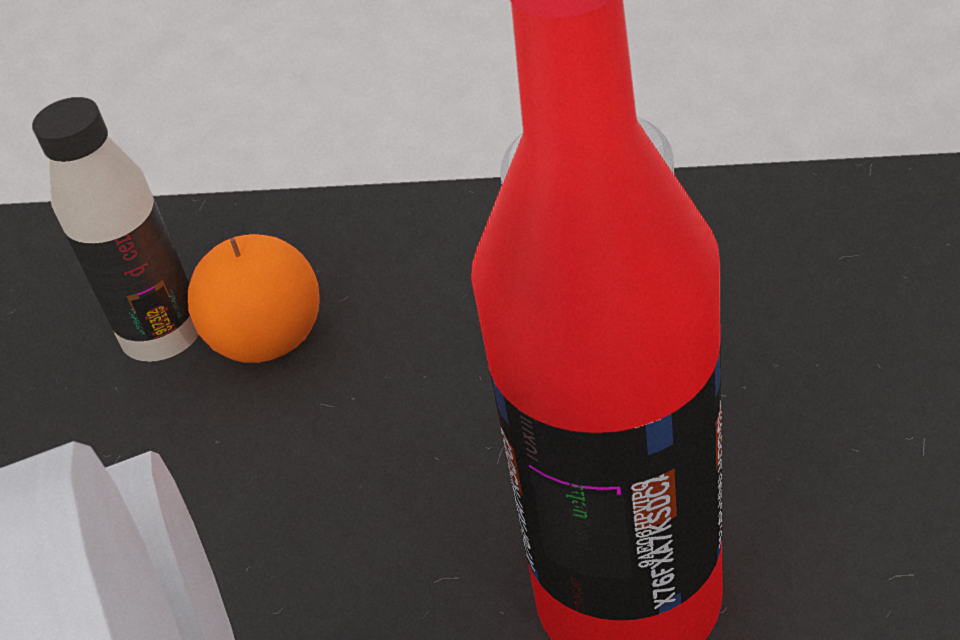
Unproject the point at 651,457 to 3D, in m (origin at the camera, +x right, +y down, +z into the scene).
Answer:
(0.054, 0.043, 0.413)

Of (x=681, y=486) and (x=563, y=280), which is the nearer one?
(x=563, y=280)

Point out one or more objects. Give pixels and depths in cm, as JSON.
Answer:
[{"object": "bottle", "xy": [115, 231], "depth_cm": 60.2}]

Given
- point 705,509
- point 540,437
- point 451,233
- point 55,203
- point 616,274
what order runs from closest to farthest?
point 616,274
point 540,437
point 705,509
point 55,203
point 451,233

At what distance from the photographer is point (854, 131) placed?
5.767 ft

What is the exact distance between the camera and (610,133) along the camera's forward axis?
1.145 ft

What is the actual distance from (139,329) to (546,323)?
329 mm

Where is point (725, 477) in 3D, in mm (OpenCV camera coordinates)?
(106, 68, 566)

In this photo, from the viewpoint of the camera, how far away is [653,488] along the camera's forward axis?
16.72 inches

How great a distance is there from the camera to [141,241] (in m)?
0.61

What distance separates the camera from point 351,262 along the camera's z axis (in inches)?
27.34

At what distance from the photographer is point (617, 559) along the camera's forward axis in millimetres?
451

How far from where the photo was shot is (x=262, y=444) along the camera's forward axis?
615mm

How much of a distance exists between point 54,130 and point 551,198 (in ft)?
0.99

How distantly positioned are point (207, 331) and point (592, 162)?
317 mm

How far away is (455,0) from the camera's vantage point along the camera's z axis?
211.6 cm

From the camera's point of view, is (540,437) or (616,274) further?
(540,437)

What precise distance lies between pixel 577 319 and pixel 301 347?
307 millimetres
